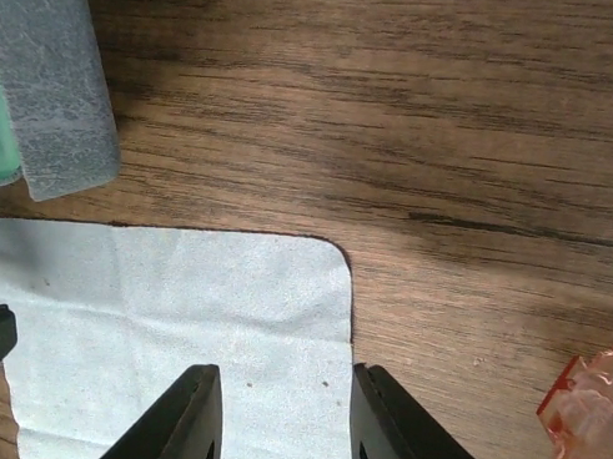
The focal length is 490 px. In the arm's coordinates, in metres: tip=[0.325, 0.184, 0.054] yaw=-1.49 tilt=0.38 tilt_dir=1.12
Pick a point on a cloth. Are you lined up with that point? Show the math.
Cloth: pixel (117, 306)
Where the gripper would land: (334, 309)
Offset right in the image ≈ -0.072 m
Offset up in the image ≈ -0.010 m
Image right, in the arm's axes = (cos(yaw), sin(yaw)) = (cos(-1.49), sin(-1.49)) = (0.081, -0.997)
Image up, in the arm's axes = (-sin(yaw), cos(yaw)) = (0.997, 0.081)
Move = offset right * image right + offset up * image up = -0.072 * (0.081, -0.997) + (-0.010) * (0.997, 0.081) = (-0.016, 0.071) m
Target = tip + move = (0.325, 0.184) + (-0.016, 0.071) = (0.309, 0.255) m
Length of the move = sqrt((-0.016)^2 + 0.071^2) = 0.073 m
Lined up (within 0.02 m)? 0.073 >= 0.02, so no
